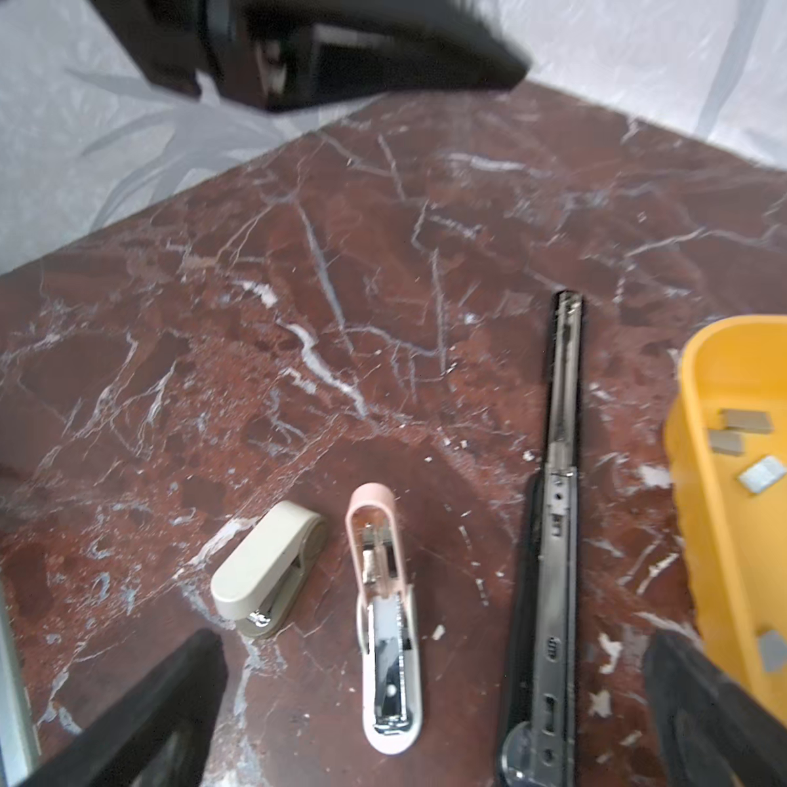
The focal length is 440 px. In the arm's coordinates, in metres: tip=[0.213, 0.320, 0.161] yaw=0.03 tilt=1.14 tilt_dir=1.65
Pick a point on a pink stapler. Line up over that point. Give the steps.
Pink stapler: at (387, 633)
Where the gripper would land: (454, 717)
Error right in the picture: about -0.030 m
Error up in the picture: about 0.031 m
Picture right, in the arm's axes = (cos(yaw), sin(yaw)) = (cos(0.03), sin(0.03)) = (1.000, 0.030)
Picture up, in the arm's axes = (-sin(yaw), cos(yaw)) = (-0.030, 1.000)
Move = error right * picture right + error up * picture up = -0.030 * (1.000, 0.030) + 0.031 * (-0.030, 1.000) = (-0.031, 0.030) m
Target = tip + move = (0.213, 0.320) + (-0.031, 0.030) = (0.182, 0.350) m
Distance to move = sqrt((-0.031)^2 + 0.030^2) = 0.043 m
Lined up to begin with (within 0.02 m)? 0.043 >= 0.02, so no
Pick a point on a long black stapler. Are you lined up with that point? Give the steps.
Long black stapler: at (559, 544)
Where the gripper would land: (454, 717)
Error right in the picture: about 0.058 m
Error up in the picture: about 0.066 m
Picture right, in the arm's axes = (cos(yaw), sin(yaw)) = (cos(0.03), sin(0.03)) = (1.000, 0.030)
Picture up, in the arm's axes = (-sin(yaw), cos(yaw)) = (-0.030, 1.000)
Move = error right * picture right + error up * picture up = 0.058 * (1.000, 0.030) + 0.066 * (-0.030, 1.000) = (0.056, 0.068) m
Target = tip + move = (0.213, 0.320) + (0.056, 0.068) = (0.269, 0.388) m
Distance to move = sqrt(0.056^2 + 0.068^2) = 0.088 m
Lined up (within 0.02 m)? 0.088 >= 0.02, so no
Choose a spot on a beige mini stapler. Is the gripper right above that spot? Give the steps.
Beige mini stapler: at (263, 572)
Where the gripper would land: (454, 717)
Error right in the picture: about -0.088 m
Error up in the picture: about 0.053 m
Picture right, in the arm's axes = (cos(yaw), sin(yaw)) = (cos(0.03), sin(0.03)) = (1.000, 0.030)
Picture up, in the arm's axes = (-sin(yaw), cos(yaw)) = (-0.030, 1.000)
Move = error right * picture right + error up * picture up = -0.088 * (1.000, 0.030) + 0.053 * (-0.030, 1.000) = (-0.090, 0.050) m
Target = tip + move = (0.213, 0.320) + (-0.090, 0.050) = (0.123, 0.370) m
Distance to move = sqrt((-0.090)^2 + 0.050^2) = 0.103 m
Lined up (within 0.02 m)? 0.103 >= 0.02, so no
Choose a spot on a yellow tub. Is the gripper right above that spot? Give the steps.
Yellow tub: at (691, 504)
Where the gripper would land: (454, 717)
Error right in the picture: about 0.125 m
Error up in the picture: about 0.080 m
Picture right, in the arm's axes = (cos(yaw), sin(yaw)) = (cos(0.03), sin(0.03)) = (1.000, 0.030)
Picture up, in the arm's axes = (-sin(yaw), cos(yaw)) = (-0.030, 1.000)
Move = error right * picture right + error up * picture up = 0.125 * (1.000, 0.030) + 0.080 * (-0.030, 1.000) = (0.123, 0.084) m
Target = tip + move = (0.213, 0.320) + (0.123, 0.084) = (0.336, 0.404) m
Distance to move = sqrt(0.123^2 + 0.084^2) = 0.149 m
Lined up (within 0.02 m)? 0.149 >= 0.02, so no
